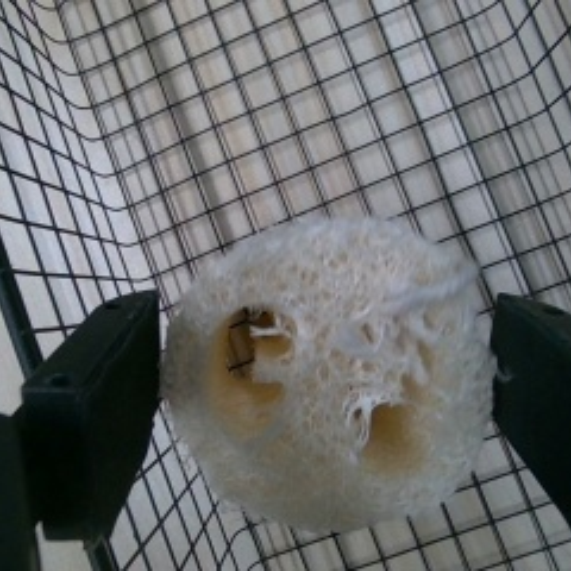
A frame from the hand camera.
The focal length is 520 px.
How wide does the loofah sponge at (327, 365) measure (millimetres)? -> About 59mm across.
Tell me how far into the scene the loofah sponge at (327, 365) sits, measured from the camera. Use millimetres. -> Somewhere near 85mm.
